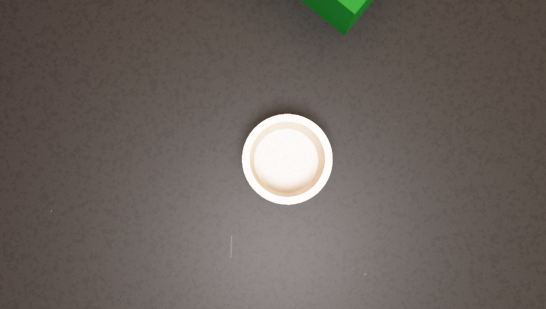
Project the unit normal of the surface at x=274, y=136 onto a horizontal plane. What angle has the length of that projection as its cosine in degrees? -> 90
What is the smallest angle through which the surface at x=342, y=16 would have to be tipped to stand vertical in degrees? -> 0
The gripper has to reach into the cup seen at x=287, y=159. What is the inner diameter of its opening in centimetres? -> 3.9
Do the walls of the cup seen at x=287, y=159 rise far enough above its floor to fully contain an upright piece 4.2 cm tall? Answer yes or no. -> No.
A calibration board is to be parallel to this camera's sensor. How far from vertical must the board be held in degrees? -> 87
